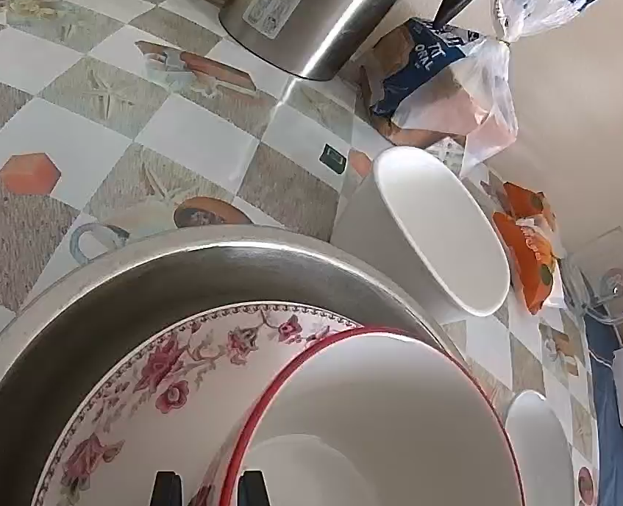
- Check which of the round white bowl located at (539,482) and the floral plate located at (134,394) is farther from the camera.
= round white bowl
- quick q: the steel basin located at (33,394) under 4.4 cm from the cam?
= No.
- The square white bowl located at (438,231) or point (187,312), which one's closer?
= point (187,312)
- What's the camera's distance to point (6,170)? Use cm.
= 18.3
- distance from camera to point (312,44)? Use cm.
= 37.0
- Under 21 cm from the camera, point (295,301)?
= Yes.
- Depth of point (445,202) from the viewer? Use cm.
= 30.4
